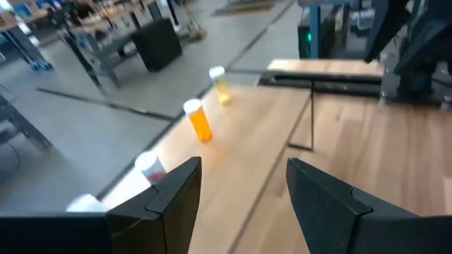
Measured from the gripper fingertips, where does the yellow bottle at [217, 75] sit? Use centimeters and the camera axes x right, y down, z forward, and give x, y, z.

-2.7, -10.9, 27.4

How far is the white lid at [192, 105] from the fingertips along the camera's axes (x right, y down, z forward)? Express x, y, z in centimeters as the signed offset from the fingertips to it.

-6.0, -5.2, 21.5

